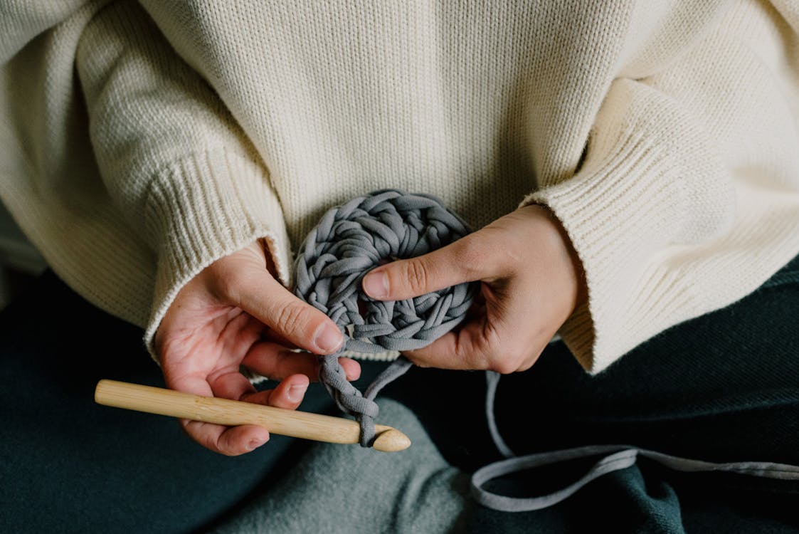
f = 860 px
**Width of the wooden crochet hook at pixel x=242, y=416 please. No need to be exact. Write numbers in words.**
one centimetre

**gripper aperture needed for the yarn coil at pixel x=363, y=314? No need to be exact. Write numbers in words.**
nine centimetres

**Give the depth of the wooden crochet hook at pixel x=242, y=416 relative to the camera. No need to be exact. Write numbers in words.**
forty-one centimetres

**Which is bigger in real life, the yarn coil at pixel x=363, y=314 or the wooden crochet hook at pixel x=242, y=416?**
the wooden crochet hook

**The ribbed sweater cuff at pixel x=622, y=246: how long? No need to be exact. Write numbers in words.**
twelve centimetres

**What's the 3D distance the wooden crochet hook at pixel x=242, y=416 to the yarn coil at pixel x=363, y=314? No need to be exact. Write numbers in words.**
eight centimetres

